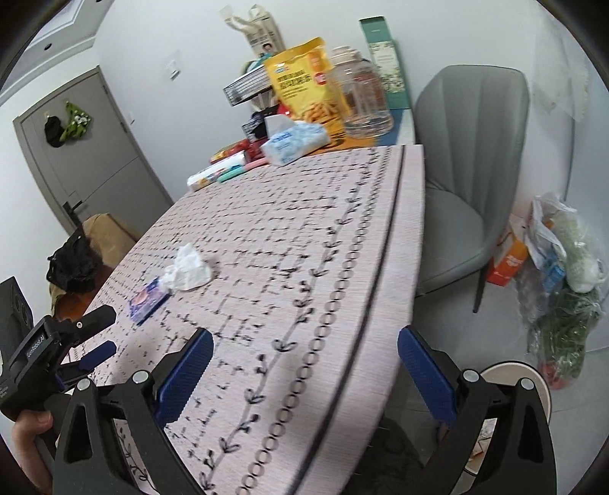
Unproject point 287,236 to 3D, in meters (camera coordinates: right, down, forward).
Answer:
(-0.021, -0.030, 0.285)

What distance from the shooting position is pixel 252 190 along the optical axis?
44.8cm

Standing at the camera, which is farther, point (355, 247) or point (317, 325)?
point (355, 247)

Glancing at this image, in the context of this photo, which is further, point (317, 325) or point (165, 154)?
point (165, 154)

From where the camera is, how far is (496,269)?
2.495 feet

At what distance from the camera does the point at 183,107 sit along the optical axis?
102.5 cm

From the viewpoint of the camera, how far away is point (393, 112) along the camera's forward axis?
604 millimetres

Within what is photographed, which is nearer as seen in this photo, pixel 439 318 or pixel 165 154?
pixel 439 318

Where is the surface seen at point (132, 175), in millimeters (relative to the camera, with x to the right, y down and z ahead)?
(-1403, -696, 1430)

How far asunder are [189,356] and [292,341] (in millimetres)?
106

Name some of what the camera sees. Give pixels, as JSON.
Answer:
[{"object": "bin", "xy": [533, 375]}]

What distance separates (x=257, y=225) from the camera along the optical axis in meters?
0.333

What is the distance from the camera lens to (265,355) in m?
0.178

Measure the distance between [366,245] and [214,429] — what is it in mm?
218

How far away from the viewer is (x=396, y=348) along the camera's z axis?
15.0 centimetres

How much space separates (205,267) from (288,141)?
343 mm

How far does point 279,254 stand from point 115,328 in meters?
0.320

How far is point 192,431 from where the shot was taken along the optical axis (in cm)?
14.0
